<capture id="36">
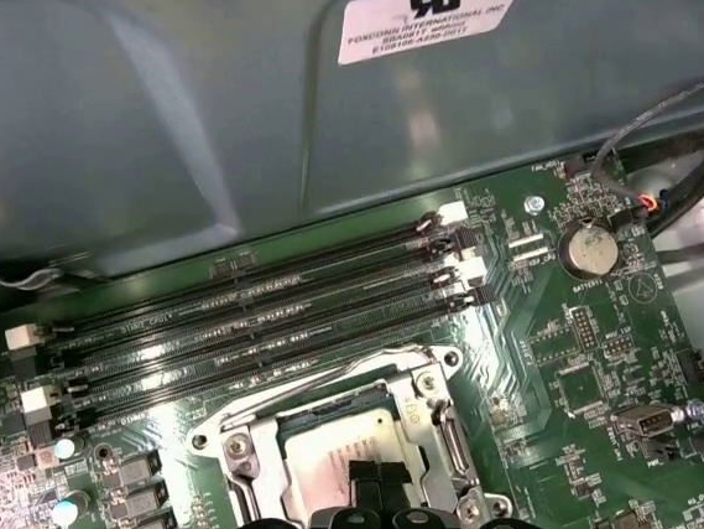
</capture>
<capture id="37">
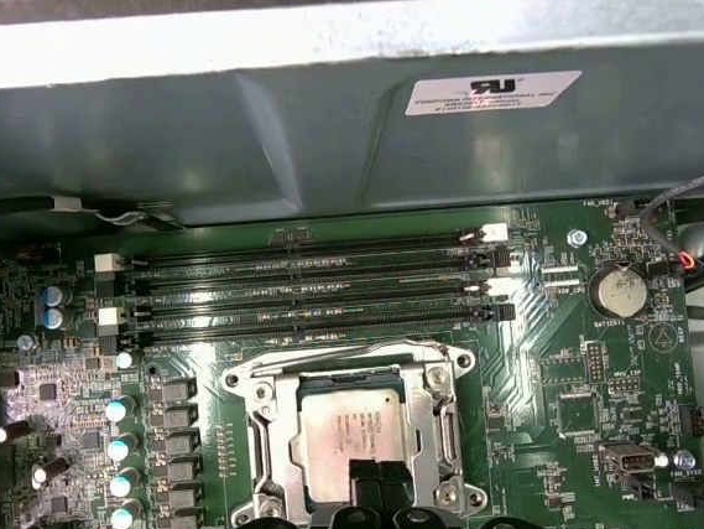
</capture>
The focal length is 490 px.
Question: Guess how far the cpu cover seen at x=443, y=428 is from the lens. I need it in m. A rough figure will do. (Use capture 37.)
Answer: 0.19 m

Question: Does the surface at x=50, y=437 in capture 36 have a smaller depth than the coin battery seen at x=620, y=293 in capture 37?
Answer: yes

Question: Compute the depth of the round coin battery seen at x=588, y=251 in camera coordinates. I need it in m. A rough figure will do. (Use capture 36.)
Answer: 0.19 m

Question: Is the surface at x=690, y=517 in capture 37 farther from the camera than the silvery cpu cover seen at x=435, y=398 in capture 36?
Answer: yes

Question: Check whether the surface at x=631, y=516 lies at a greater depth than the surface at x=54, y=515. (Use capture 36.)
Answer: yes

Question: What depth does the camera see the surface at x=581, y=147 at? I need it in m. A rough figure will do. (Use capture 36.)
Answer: 0.20 m

